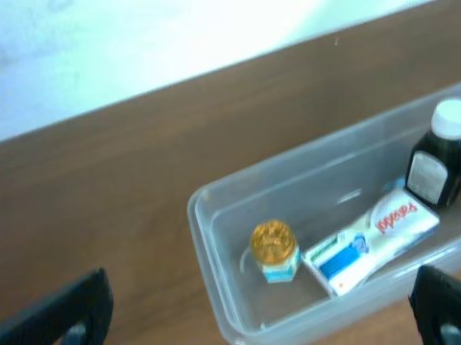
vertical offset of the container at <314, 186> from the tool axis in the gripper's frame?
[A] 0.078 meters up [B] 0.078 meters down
[B]
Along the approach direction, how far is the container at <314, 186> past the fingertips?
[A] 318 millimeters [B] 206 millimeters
[B]
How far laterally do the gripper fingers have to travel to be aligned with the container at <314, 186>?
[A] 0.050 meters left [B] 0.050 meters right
[B]
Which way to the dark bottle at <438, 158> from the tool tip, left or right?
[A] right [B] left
[A]
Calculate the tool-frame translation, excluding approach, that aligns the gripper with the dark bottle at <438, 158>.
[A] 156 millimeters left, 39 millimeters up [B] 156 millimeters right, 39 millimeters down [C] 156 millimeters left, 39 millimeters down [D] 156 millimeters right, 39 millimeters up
[B]
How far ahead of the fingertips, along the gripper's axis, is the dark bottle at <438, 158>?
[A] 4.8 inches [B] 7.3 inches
[B]
